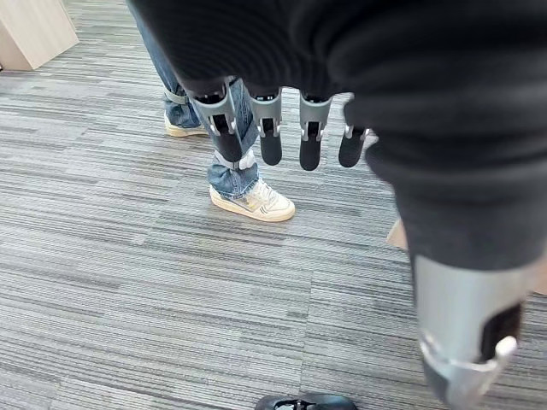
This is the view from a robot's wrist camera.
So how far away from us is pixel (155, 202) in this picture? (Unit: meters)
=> Approx. 0.773 meters.
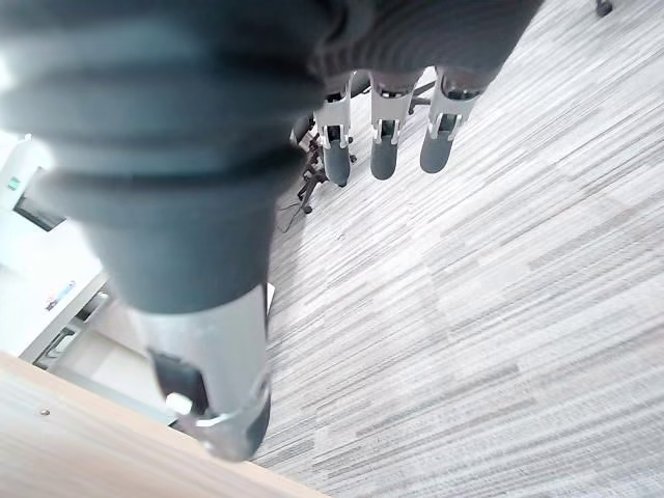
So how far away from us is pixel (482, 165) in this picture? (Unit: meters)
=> Approx. 1.097 meters.
